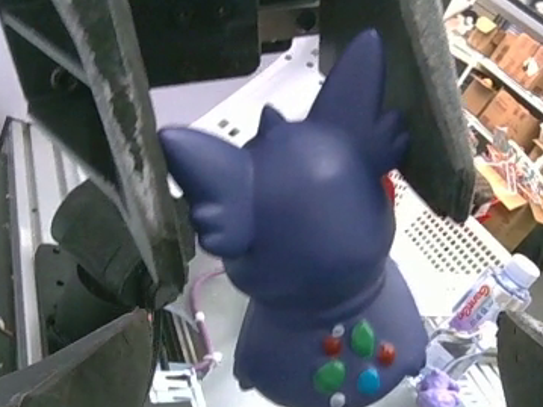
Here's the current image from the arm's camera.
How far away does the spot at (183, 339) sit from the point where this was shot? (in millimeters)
roughly 516 millimeters

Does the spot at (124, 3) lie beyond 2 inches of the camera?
yes

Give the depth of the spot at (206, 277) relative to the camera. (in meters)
roughly 0.601 meters

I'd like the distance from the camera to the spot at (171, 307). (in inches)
roughly 21.2 inches

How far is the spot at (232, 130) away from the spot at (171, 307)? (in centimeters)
roughly 19.1 centimeters

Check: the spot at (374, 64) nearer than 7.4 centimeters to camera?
no

